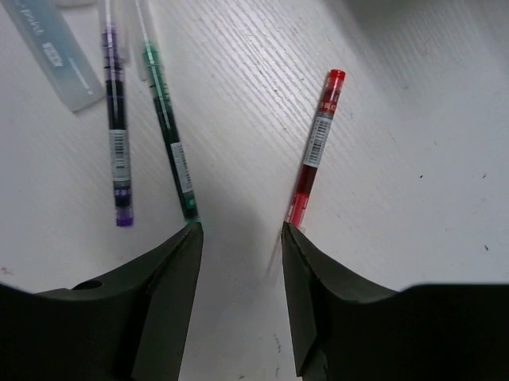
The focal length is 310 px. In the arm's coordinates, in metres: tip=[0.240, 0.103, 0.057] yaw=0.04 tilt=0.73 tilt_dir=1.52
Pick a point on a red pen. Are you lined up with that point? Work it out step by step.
Red pen: at (314, 148)
Where the gripper would land if lowered straight down: (238, 208)
Gap right in the picture ≈ 0.046 m
Gap up in the picture ≈ 0.038 m
Picture right, in the arm's axes = (cos(yaw), sin(yaw)) = (cos(0.04), sin(0.04)) = (0.999, 0.040)
Picture up, in the arm's axes = (-sin(yaw), cos(yaw)) = (-0.040, 0.999)
Move = gap right × picture right + gap up × picture up = 0.046 × (0.999, 0.040) + 0.038 × (-0.040, 0.999) = (0.044, 0.040) m
Goal = tip + move = (0.240, 0.103) + (0.044, 0.040) = (0.284, 0.143) m
Distance to move = √(0.044² + 0.040²) = 0.059 m
Lined up (within 0.02 m)? 0.059 ≥ 0.02, so no
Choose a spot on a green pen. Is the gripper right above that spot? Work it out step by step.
Green pen: at (169, 135)
Where the gripper would land if lowered straight down: (238, 208)
Gap right in the picture ≈ -0.040 m
Gap up in the picture ≈ 0.046 m
Picture right, in the arm's axes = (cos(yaw), sin(yaw)) = (cos(0.04), sin(0.04)) = (0.999, 0.040)
Picture up, in the arm's axes = (-sin(yaw), cos(yaw)) = (-0.040, 0.999)
Move = gap right × picture right + gap up × picture up = -0.040 × (0.999, 0.040) + 0.046 × (-0.040, 0.999) = (-0.042, 0.044) m
Goal = tip + move = (0.240, 0.103) + (-0.042, 0.044) = (0.198, 0.147) m
Distance to move = √((-0.042)² + 0.044²) = 0.061 m
Lined up (within 0.02 m)? 0.061 ≥ 0.02, so no
